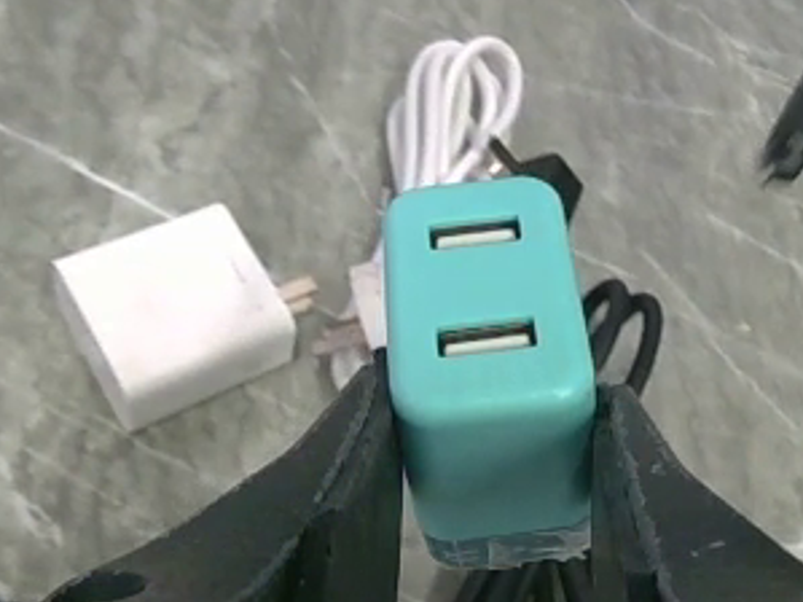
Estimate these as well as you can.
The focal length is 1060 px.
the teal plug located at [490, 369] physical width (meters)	0.025
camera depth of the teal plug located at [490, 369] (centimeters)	12.9
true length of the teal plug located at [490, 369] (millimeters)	54
